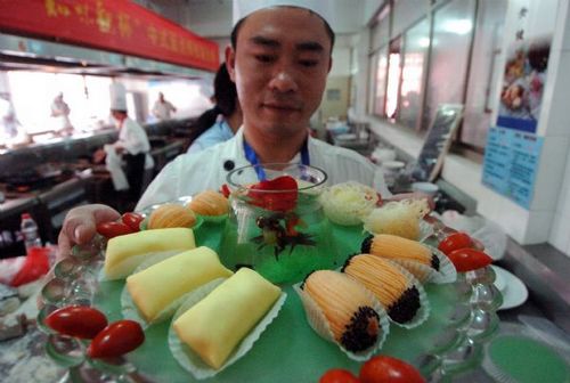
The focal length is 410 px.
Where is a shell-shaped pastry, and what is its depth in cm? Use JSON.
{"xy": [344, 309], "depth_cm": 27.0}
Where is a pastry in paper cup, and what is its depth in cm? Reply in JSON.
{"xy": [239, 348], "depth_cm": 25.9}
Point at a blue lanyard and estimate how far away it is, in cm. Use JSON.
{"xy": [255, 160], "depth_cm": 70.9}
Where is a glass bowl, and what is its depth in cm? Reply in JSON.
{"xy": [277, 222], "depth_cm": 36.3}
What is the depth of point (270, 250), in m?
0.358
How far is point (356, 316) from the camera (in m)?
0.265
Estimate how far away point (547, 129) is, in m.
0.679
